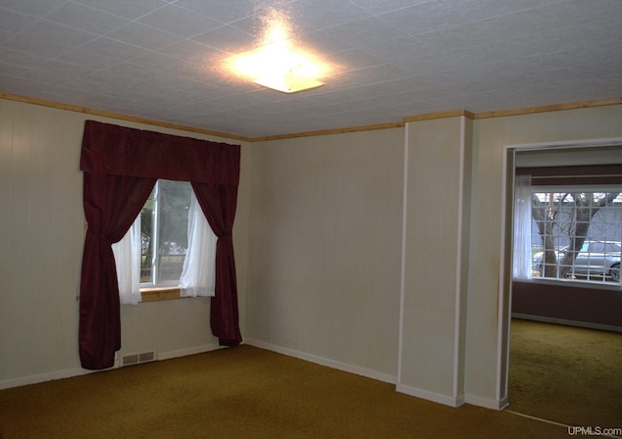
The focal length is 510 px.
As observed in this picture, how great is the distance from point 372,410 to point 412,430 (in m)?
0.47

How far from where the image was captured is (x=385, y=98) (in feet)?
13.2

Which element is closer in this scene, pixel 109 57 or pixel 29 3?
pixel 29 3

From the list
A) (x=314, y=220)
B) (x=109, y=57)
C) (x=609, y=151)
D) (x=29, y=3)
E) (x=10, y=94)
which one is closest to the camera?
(x=29, y=3)

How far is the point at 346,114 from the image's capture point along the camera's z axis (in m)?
4.64

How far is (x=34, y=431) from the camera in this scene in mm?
3494

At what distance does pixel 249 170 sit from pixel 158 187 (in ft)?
4.00

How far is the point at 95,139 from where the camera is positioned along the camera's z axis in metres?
4.75

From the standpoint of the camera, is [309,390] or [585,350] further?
[585,350]

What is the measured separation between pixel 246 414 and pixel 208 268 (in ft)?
7.02

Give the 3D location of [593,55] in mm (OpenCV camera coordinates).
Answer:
(1605, -935, 2885)

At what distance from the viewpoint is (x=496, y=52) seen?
291 centimetres

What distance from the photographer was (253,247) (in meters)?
6.19

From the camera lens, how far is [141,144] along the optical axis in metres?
5.07

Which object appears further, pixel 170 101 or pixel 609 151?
pixel 609 151

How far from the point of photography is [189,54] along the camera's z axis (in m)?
3.12

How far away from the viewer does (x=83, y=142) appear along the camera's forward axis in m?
4.70

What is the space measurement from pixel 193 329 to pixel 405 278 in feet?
8.34

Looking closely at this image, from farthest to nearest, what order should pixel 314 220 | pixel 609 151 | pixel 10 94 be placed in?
pixel 609 151
pixel 314 220
pixel 10 94

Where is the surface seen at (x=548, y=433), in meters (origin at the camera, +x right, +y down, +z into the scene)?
(1.76, 1.58, 3.75)

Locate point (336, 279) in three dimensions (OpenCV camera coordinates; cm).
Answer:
(27, 64, 535)

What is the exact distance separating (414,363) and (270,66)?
2838 mm

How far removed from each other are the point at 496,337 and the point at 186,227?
11.2 feet
